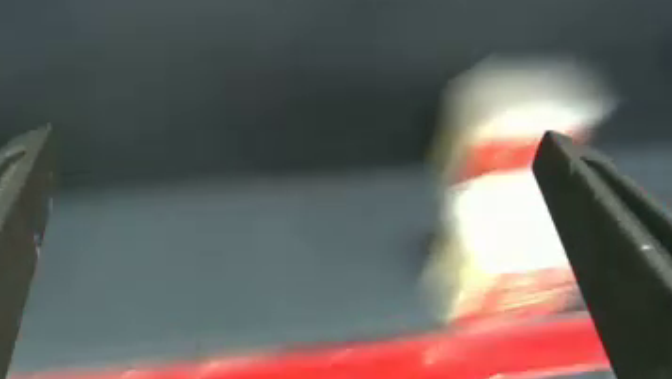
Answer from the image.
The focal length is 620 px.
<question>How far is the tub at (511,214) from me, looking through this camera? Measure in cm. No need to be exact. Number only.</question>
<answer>37</answer>
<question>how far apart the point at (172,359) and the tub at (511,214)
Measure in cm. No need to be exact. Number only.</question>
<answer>21</answer>
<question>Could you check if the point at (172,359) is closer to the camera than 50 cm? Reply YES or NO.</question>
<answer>YES.</answer>
